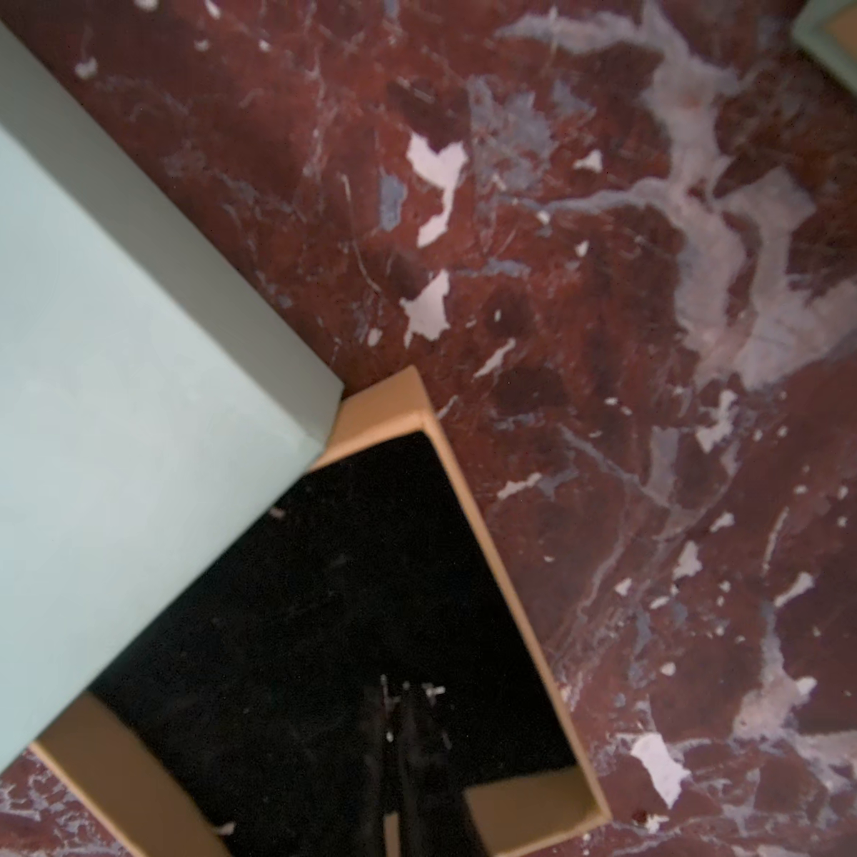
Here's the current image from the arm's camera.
What about the marble located at [753, 364], within 6 centimeters of the jaw tips?
Answer:
No.
Calculate the end-effector-frame translation, excluding approach, that aligns the gripper with the box located at [533, 810]. Round it. Answer in a sentence.
Answer:
Adjust 3 centimeters to the right and 2 centimeters down.
How far into the scene is the box located at [533, 810], counting from the camera? Round it. Answer in a sentence.
Answer:
I'd say 10 centimeters.
